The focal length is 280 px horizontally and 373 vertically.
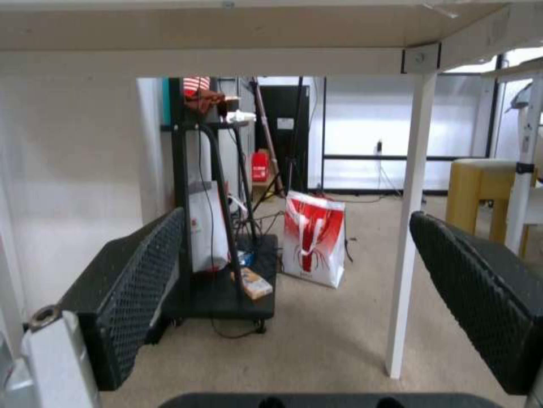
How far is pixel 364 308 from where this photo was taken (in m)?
1.176

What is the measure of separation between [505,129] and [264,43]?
112.55 inches

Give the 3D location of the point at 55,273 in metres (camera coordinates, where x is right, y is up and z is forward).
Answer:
(-0.756, -0.181, 0.959)

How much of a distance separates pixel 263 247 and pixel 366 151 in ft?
6.070

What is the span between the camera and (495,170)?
5.113 ft

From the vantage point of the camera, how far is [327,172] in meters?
2.958

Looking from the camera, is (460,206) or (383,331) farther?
(460,206)

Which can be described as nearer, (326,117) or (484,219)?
(484,219)

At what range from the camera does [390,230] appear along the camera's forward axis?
200.4cm

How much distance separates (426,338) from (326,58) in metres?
0.847

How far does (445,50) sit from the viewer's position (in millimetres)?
573

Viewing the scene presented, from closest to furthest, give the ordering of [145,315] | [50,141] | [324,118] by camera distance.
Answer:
[145,315] < [50,141] < [324,118]

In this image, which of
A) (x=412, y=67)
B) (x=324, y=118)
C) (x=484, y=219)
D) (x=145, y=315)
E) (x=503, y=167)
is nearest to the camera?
(x=145, y=315)

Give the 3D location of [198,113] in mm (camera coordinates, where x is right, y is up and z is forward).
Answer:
(-261, 245, 980)

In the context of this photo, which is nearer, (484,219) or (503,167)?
(503,167)

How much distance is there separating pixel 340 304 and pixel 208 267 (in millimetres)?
588

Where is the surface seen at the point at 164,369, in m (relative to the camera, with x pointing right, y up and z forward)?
(-0.348, -0.401, 0.891)

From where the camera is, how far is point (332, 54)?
67.0cm

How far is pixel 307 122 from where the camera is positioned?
2811mm

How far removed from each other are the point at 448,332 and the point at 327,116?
2.088 meters

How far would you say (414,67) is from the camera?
64.9 cm

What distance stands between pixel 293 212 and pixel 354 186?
1.809 metres

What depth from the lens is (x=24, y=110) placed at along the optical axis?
2.795 ft
